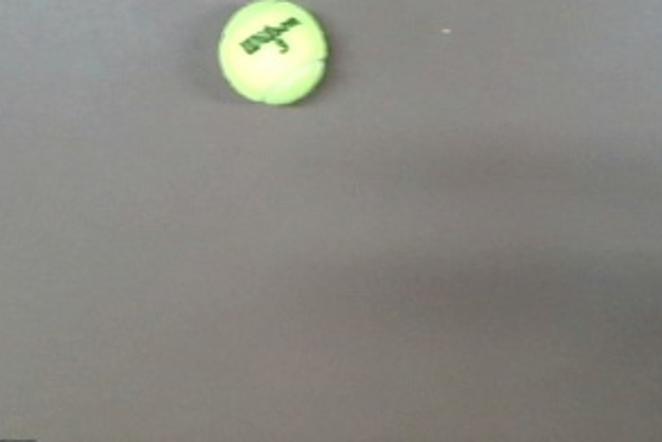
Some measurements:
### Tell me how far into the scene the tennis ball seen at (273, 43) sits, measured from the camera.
The camera is 55 centimetres from the tennis ball seen at (273, 43).

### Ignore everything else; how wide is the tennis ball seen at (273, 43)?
7 centimetres

